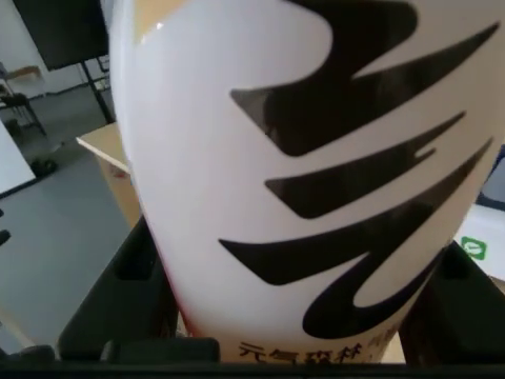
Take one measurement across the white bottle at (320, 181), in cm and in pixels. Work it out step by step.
Actual span ≈ 6.1 cm
Endpoints: (135, 181), (482, 181)
Apparent span = 482 - 135 = 347 px
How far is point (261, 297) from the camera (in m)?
0.064
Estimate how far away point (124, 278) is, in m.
0.082
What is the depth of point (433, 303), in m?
0.075
